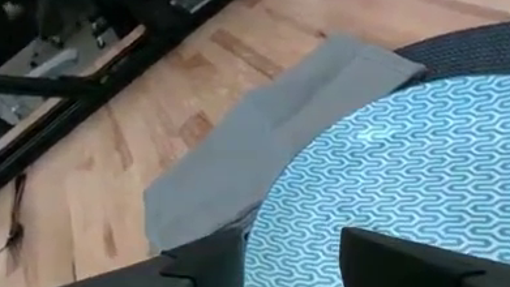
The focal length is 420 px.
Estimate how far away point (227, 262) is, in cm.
9.0
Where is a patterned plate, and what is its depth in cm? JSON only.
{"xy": [506, 168], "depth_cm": 21.9}
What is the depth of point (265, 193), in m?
0.305
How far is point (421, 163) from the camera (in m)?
0.251
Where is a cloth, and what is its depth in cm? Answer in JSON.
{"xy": [204, 197], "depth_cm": 33.0}
